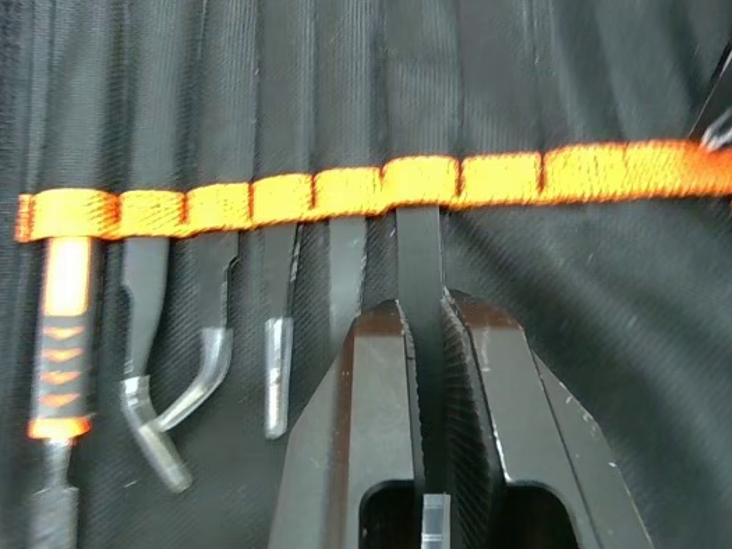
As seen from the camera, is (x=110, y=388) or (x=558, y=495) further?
(x=110, y=388)

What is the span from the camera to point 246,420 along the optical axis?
0.376ft

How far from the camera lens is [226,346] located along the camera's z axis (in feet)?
0.381

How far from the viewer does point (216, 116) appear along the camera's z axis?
125 millimetres

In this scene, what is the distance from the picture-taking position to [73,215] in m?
0.119

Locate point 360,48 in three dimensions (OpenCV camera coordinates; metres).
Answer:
(-0.001, -0.050, 0.119)

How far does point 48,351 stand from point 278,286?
0.050m

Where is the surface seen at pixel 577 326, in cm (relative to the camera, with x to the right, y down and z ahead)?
(3.8, 0.9, 9.7)

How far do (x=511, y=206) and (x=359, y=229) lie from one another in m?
0.031

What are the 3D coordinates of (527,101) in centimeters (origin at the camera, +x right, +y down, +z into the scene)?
(3.4, -3.6, 11.2)

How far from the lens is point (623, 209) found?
107 millimetres

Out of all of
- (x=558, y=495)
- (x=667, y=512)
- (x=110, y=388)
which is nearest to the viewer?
(x=558, y=495)

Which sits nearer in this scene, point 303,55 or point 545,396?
point 545,396

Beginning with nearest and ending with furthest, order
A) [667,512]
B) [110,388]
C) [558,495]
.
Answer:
[558,495] → [667,512] → [110,388]

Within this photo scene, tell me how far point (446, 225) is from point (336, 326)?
0.031 metres

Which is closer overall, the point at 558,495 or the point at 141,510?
the point at 558,495

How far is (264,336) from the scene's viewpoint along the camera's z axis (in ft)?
0.378

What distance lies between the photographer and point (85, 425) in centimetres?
11.7

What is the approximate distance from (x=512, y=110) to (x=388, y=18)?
36 millimetres

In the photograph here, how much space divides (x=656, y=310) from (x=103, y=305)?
11.3 centimetres

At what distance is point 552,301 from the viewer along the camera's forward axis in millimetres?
98

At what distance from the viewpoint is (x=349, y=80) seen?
4.66 inches
